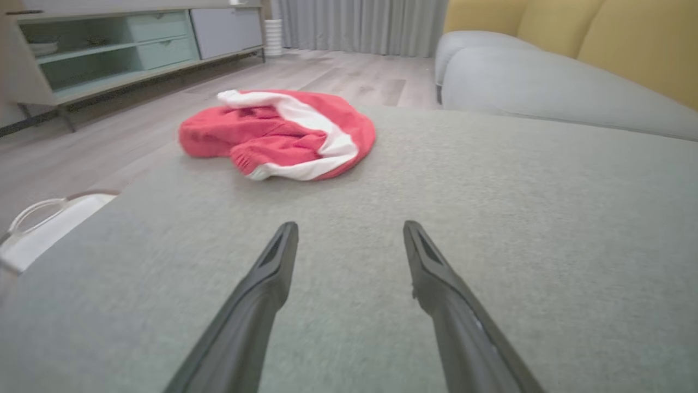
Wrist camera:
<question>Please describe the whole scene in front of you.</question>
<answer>My two dark gripper fingers reach over a flat grey surface with a crumpled red and white piece of fabric lying on it. Behind it is a room with a light wood-look floor, a low cabinet on the left and a grey curtain at the back. On the right there is grey and yellow upholstered seating.</answer>
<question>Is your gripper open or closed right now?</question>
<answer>Open</answer>
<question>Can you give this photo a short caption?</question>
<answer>Crumpled fabric in a living room</answer>
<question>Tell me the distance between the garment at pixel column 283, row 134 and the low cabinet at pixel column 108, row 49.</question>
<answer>69.6 in.</answer>
